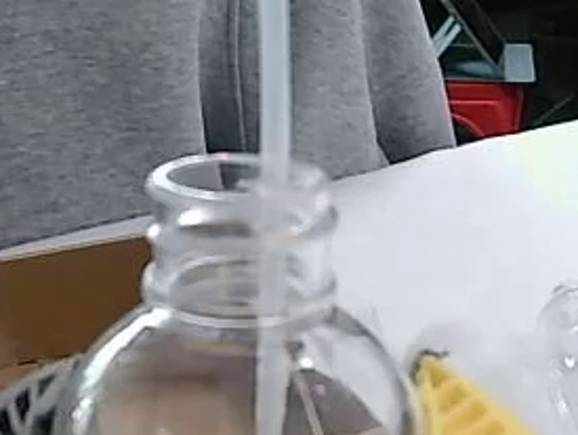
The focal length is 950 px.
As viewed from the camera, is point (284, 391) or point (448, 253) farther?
point (448, 253)

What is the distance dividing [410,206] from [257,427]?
1.565 feet

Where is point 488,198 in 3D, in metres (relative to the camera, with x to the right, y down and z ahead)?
(0.119, -0.012, 0.582)

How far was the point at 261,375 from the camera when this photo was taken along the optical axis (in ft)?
0.34

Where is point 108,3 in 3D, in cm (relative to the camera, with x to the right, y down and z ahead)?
(-10.2, -12.1, 52.6)

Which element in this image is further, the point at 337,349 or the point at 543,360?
the point at 543,360

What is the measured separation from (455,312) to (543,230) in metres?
0.11

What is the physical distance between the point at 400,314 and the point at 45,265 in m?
0.17

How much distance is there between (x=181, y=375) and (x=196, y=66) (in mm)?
487

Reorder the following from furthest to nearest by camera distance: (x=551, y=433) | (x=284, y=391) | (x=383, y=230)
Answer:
(x=383, y=230), (x=551, y=433), (x=284, y=391)

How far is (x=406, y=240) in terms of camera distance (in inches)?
21.04

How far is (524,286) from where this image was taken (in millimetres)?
492

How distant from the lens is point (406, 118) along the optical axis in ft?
2.25

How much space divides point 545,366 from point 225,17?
280 mm

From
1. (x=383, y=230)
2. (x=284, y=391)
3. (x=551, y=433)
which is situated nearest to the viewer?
(x=284, y=391)

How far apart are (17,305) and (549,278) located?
10.55 inches

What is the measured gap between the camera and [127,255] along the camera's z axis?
0.46 meters

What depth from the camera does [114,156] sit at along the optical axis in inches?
23.06

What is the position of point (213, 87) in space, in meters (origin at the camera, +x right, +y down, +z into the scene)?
(-0.048, -0.084, 0.605)

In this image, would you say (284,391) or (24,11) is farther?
(24,11)

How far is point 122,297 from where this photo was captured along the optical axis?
463 millimetres

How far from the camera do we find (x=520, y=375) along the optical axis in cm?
42.7

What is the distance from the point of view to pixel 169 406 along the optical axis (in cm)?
10.4
